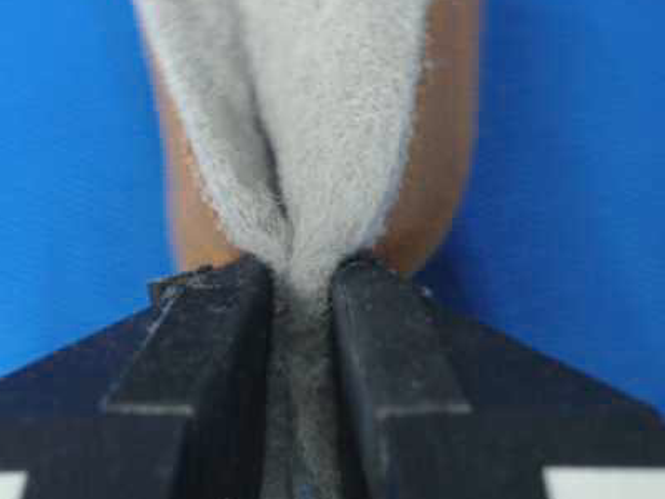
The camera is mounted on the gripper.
Input: Tell me how far into the scene the surface at <310, 255> sits, measured from the camera. Measure in cm.
Output: 14.6 centimeters
Input: What distance separates the sponge at <320, 52> from the surface at <310, 255> (cm)?
Output: 3.0 centimeters
Input: Where along the depth axis is the sponge at <320, 52>, counting from the camera (cm)?
Output: 15.3 centimeters
Input: Which lies at the greater depth: the surface at <642, 207> or the surface at <418, 376>?
Output: the surface at <642, 207>
Input: Work out how far the surface at <328, 202> is from the camera's viewpoint. Measure in cm.
Output: 14.8 centimeters
